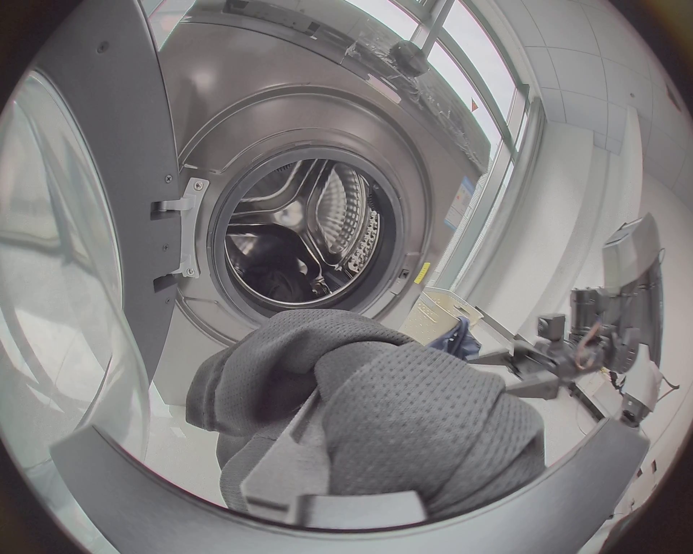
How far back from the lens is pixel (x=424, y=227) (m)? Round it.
0.35
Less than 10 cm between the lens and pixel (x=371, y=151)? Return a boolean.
False
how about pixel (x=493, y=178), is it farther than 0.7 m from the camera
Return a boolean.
True
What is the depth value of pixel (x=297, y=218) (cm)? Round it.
52
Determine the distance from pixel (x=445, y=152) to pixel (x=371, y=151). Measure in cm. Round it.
15
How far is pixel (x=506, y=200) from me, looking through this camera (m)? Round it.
1.52
